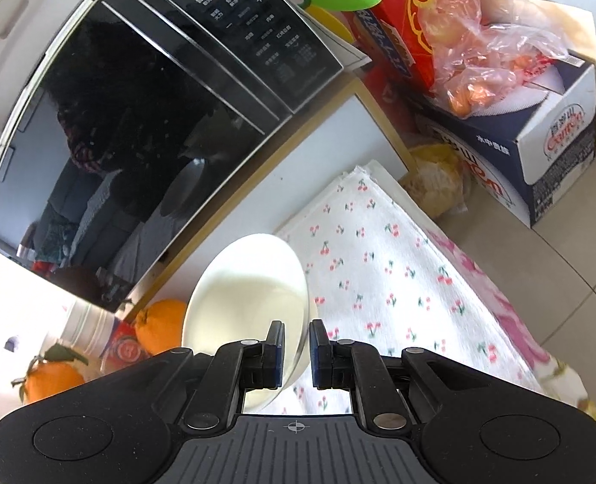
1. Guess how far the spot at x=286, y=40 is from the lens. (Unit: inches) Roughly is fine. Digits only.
11
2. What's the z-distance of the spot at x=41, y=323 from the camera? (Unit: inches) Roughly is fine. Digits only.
14
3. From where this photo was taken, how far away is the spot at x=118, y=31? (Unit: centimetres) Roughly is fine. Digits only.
21
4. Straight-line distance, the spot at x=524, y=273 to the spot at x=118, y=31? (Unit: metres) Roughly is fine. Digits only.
0.68
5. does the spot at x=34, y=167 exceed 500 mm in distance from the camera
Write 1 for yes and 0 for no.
0
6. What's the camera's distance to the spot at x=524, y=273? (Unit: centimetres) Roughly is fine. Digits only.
47
